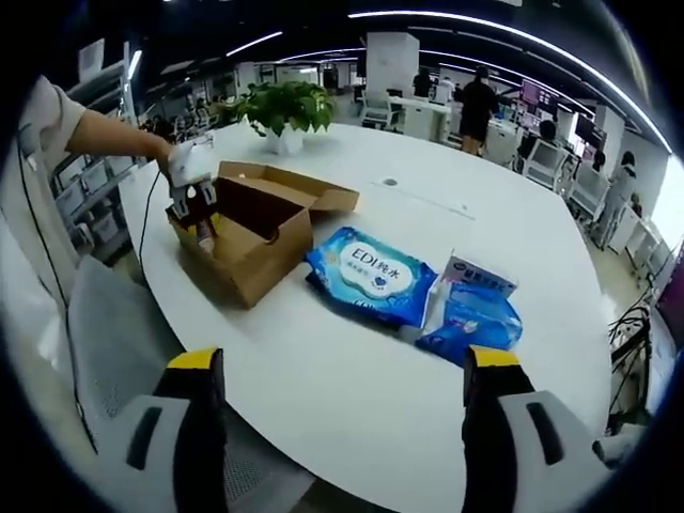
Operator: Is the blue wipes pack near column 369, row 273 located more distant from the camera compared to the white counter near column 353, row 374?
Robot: Yes
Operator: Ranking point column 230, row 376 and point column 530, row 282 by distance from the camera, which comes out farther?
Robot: Point column 530, row 282
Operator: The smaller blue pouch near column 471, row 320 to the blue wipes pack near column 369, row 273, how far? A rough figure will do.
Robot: 6 inches
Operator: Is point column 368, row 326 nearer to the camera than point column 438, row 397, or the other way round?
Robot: Point column 438, row 397
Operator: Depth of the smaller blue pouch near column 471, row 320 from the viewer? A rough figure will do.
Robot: 9 inches
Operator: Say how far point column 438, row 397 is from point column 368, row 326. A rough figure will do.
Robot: 5 inches
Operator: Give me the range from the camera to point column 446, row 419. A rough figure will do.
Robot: 7 inches
